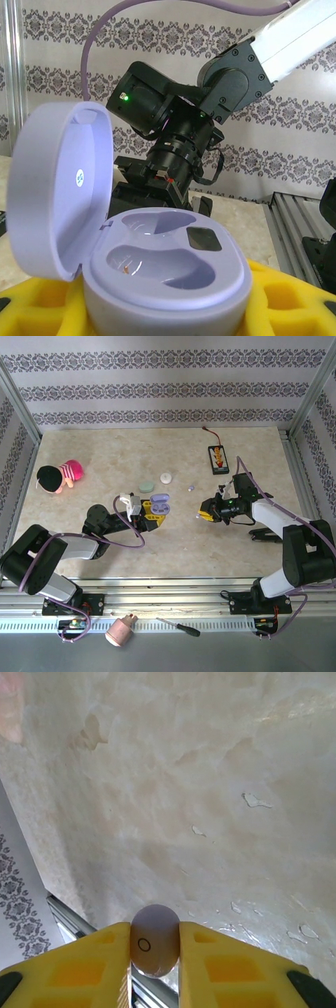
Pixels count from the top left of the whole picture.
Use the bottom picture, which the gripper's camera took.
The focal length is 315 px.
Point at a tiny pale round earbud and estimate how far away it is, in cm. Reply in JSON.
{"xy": [154, 939], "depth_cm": 8.5}
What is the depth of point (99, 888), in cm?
40.9
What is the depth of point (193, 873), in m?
0.22
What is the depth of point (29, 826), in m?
0.63
